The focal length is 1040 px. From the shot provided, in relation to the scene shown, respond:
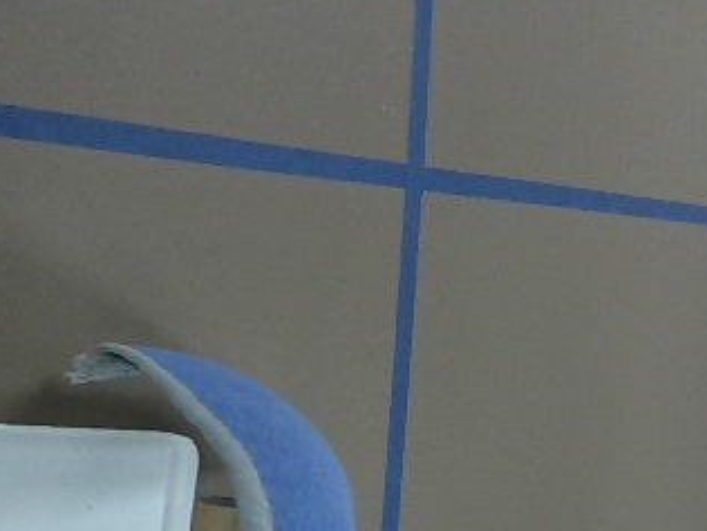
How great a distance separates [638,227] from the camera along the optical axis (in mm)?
549

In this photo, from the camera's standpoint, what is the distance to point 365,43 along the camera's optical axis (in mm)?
420

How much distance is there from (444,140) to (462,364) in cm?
9.7

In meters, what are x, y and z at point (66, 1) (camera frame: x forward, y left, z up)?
(0.335, 0.091, 0.083)

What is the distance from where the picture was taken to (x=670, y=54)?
0.56 metres

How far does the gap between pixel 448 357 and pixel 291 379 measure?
88mm

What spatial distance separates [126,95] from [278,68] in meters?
0.07

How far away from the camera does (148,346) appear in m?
0.35

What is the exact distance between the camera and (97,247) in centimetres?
34.3

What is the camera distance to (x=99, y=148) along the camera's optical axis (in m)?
0.34

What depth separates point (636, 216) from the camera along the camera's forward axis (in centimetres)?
54.7

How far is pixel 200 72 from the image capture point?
369mm

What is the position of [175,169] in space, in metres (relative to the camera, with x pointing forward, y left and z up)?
(0.362, 0.062, 0.033)

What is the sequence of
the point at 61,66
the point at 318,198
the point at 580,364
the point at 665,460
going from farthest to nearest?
1. the point at 665,460
2. the point at 580,364
3. the point at 318,198
4. the point at 61,66

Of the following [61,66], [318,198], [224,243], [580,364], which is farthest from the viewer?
[580,364]

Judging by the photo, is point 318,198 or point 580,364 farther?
point 580,364

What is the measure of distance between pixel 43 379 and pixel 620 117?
327 mm

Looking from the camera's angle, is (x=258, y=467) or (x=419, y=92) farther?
(x=419, y=92)

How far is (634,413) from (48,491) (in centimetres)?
33.2

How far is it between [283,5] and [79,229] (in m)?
0.12

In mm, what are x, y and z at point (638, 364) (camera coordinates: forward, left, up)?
(554, -149, -52)

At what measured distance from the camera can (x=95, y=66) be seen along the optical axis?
34.2 cm

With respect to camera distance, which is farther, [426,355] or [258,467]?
[426,355]
